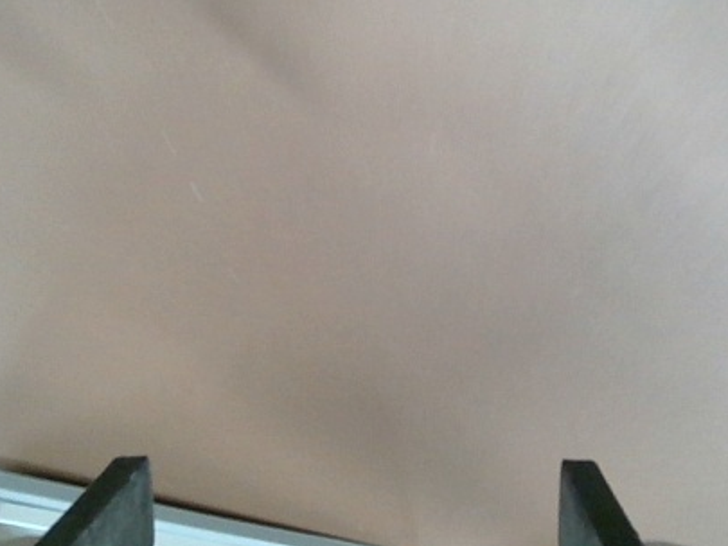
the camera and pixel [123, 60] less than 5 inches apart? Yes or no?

no

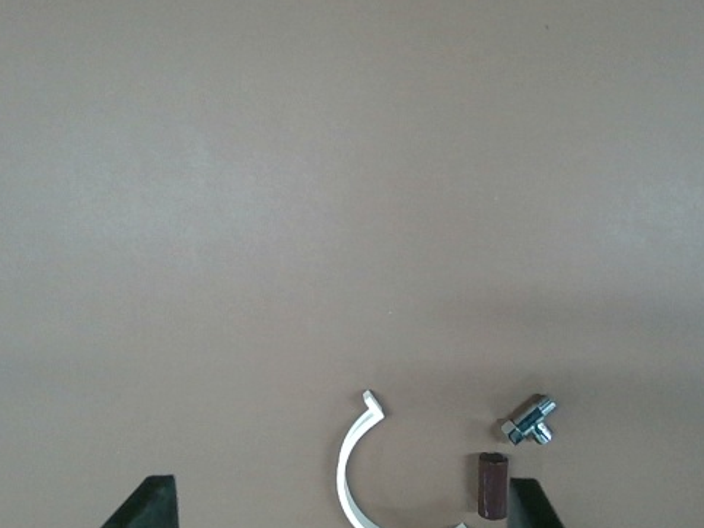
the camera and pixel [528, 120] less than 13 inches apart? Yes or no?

no

